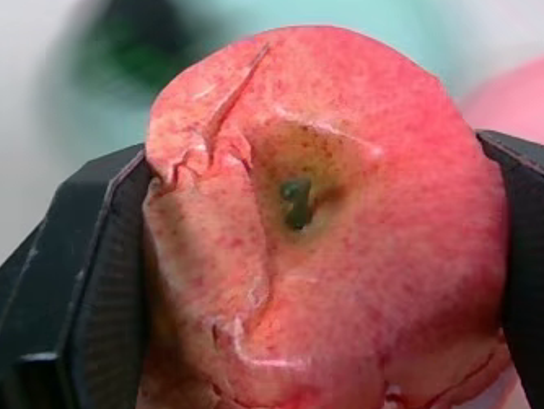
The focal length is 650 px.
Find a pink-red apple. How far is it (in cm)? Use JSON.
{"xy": [328, 367], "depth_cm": 7.2}
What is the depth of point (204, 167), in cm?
8.6
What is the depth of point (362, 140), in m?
0.086
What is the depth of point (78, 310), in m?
0.061
